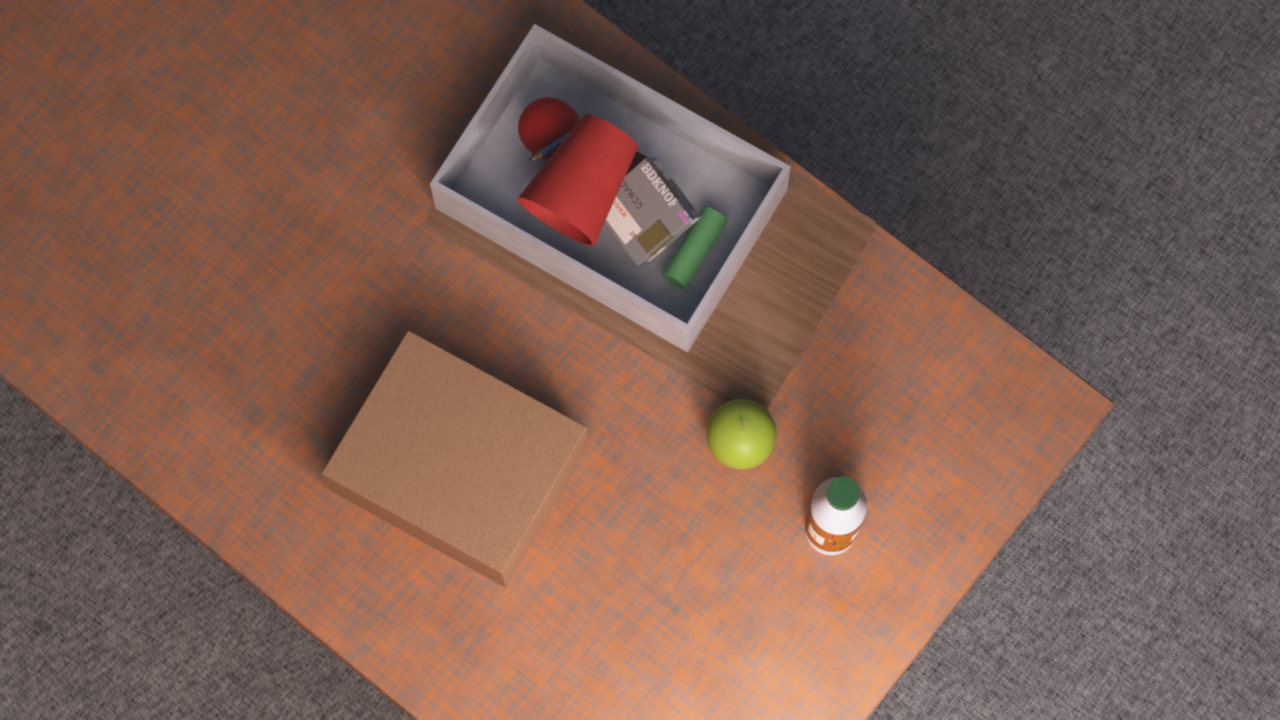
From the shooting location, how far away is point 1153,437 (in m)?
3.253

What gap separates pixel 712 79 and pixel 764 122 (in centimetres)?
8.9

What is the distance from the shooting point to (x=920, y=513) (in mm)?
2609

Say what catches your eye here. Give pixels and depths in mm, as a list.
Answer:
- box (456, 458): 2545 mm

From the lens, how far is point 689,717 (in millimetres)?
2555

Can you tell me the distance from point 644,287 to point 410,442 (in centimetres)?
29.9

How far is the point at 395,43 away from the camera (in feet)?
9.002

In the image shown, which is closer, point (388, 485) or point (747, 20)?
point (388, 485)

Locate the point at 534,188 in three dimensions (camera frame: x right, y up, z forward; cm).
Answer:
(-10.3, 16.7, 256.7)

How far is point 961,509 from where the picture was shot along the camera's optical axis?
261.1 cm

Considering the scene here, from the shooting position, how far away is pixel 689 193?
8.843 ft

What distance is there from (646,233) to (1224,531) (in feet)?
3.260

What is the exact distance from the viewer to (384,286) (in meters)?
2.672

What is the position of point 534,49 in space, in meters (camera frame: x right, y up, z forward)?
(-0.108, 0.319, 2.699)

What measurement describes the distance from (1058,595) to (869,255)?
70.6cm

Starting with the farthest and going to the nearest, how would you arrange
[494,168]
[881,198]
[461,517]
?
[881,198] → [494,168] → [461,517]

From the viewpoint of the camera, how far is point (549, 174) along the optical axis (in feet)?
8.423

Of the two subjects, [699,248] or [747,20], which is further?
[747,20]
